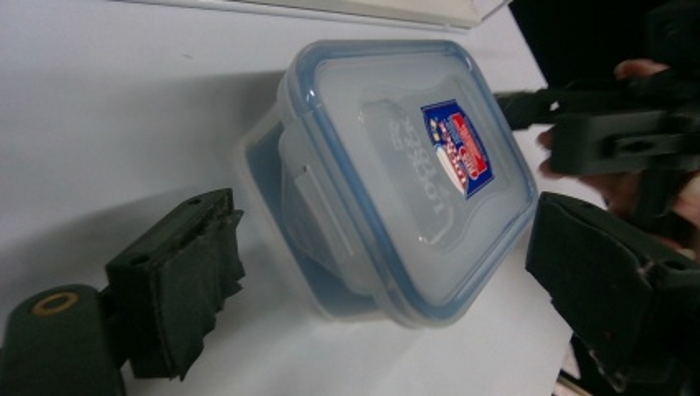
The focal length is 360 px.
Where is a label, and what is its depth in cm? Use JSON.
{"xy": [458, 147], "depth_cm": 13.6}
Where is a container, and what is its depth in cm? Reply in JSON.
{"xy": [397, 180], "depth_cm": 10.5}
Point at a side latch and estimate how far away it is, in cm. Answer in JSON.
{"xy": [326, 212], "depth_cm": 10.0}
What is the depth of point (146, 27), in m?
0.123
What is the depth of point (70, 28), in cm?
10.7
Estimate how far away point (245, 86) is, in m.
0.143
